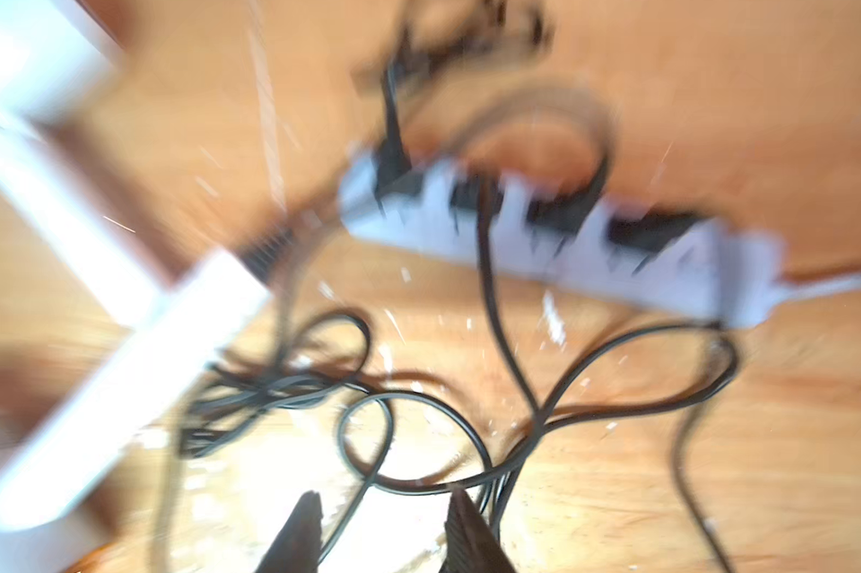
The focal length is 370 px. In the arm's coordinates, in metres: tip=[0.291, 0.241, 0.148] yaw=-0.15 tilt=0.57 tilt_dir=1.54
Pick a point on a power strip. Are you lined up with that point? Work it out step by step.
Power strip: at (671, 261)
Where the gripper would land: (403, 413)
Error right in the image ≈ 0.146 m
Error up in the image ≈ 0.084 m
Image right, in the arm's axes = (cos(yaw), sin(yaw)) = (cos(-0.15), sin(-0.15)) = (0.989, -0.149)
Image up, in the arm's axes = (-sin(yaw), cos(yaw)) = (0.149, 0.989)
Move = error right × image right + error up × image up = 0.146 × (0.989, -0.149) + 0.084 × (0.149, 0.989) = (0.157, 0.061) m
New position = tip + move = (0.291, 0.241) + (0.157, 0.061) = (0.448, 0.302) m
Length of the move = √(0.157² + 0.061²) = 0.168 m
Lined up (within 0.02 m)? 0.168 ≥ 0.02, so no
